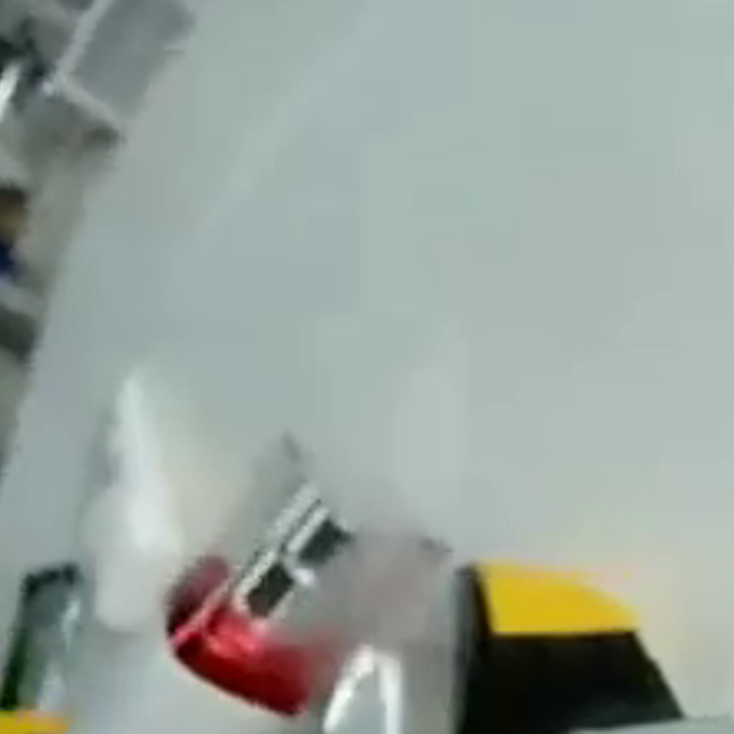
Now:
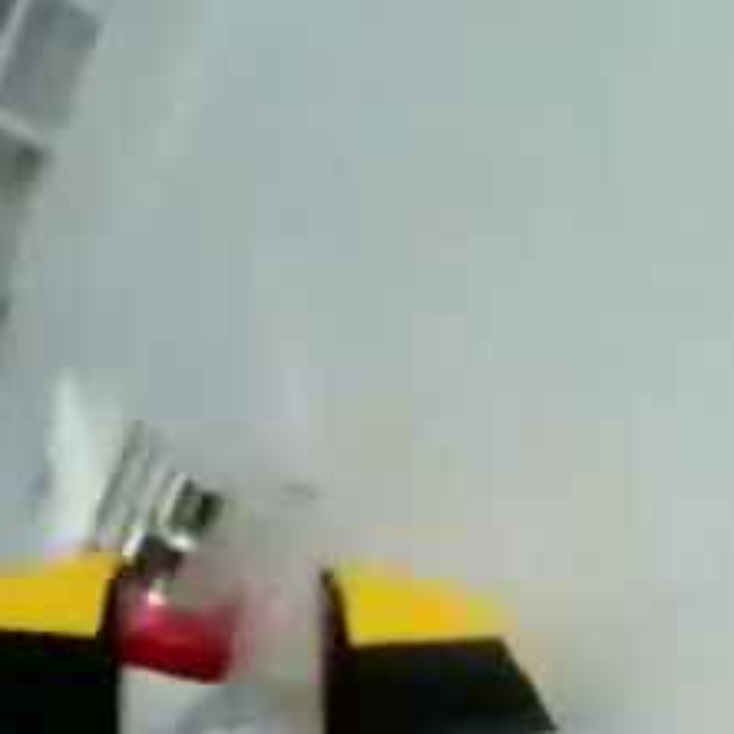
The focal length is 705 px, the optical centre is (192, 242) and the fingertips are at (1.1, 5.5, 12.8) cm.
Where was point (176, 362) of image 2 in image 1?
[237, 356]
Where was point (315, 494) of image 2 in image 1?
[385, 491]
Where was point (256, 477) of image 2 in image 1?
[327, 470]
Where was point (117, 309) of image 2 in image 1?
[181, 298]
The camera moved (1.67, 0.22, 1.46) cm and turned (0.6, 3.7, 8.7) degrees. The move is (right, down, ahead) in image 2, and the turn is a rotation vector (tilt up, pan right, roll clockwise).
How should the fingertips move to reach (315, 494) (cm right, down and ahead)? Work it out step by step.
Same point in image 1: (385, 491)
Lens distortion: too large to triangulate
Depth by eye ≈ 13.9 cm
Right of the camera ≈ 2.6 cm
Down from the camera ≈ 5.3 cm
Offset = (right, down, depth) − fingertips = (2.6, 5.3, 13.9) − (1.1, 5.5, 12.8) = (1.5, -0.2, 1.1) cm
Between the fingers? maybe
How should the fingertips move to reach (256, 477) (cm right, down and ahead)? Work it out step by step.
Same point in image 1: (327, 470)
Lens distortion: too large to triangulate
Depth by eye ≈ 16.5 cm
Right of the camera ≈ 1.5 cm
Down from the camera ≈ 5.8 cm
Offset = (right, down, depth) − fingertips = (1.5, 5.8, 16.5) − (1.1, 5.5, 12.8) = (0.4, 0.3, 3.7) cm
Between the fingers? no
